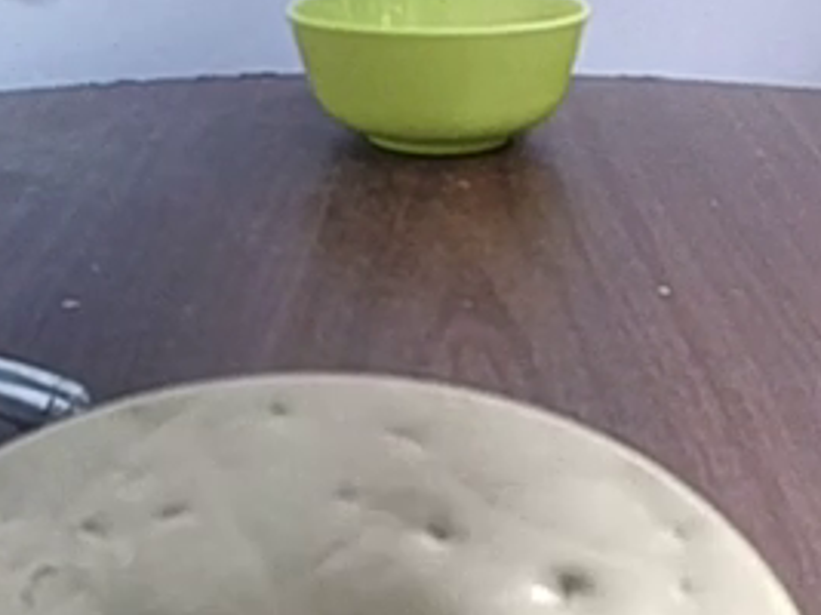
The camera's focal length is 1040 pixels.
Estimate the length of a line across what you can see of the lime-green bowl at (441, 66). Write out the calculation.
Real span ≈ 9.4 cm
Edges: (305, 67), (570, 67)
Span in the image = 570 - 305 = 265 px
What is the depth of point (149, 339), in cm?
25.7
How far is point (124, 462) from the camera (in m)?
0.094
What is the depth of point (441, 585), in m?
0.079
